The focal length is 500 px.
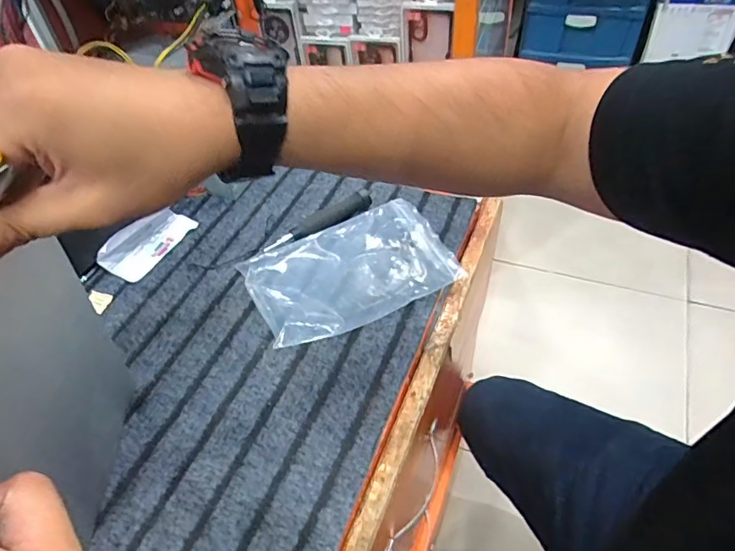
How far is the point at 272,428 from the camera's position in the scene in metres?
0.39

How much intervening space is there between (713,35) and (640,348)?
114.7cm

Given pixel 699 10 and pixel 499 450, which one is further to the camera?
pixel 699 10

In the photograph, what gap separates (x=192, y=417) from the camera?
15.81 inches

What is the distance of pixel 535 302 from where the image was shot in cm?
145.5

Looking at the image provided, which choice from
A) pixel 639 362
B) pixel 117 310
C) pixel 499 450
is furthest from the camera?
pixel 639 362

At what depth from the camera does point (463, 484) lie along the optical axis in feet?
3.61

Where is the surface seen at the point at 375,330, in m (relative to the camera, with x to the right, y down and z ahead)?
(0.007, 0.049, 0.449)

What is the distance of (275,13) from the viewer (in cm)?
101.3

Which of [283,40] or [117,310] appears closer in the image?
[117,310]

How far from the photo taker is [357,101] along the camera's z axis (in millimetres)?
262

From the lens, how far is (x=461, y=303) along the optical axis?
47.3cm

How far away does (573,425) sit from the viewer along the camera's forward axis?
609 millimetres

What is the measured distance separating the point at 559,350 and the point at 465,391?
0.66 meters

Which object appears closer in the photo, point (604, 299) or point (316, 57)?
point (316, 57)

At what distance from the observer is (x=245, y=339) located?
0.45 metres

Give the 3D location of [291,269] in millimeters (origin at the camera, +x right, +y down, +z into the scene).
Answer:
(-76, -6, 497)

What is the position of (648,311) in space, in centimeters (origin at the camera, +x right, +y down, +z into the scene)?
(75.3, 9.7, 138.4)

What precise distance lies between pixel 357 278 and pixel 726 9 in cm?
190.3

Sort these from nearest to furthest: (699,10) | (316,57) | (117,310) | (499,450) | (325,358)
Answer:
(325,358) → (117,310) → (499,450) → (316,57) → (699,10)

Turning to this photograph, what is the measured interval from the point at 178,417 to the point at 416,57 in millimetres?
825

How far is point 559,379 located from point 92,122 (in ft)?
4.54

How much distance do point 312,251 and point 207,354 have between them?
14.6cm
